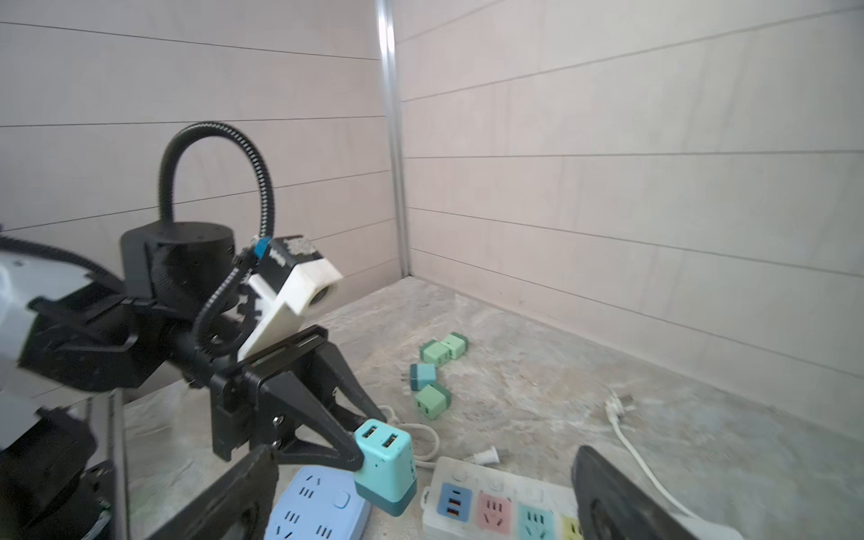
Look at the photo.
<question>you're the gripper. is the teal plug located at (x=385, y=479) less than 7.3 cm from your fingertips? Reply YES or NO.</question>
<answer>NO.</answer>
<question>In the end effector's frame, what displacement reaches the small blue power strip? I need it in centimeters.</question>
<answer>10.8 left, 26.6 down and 13.3 forward</answer>
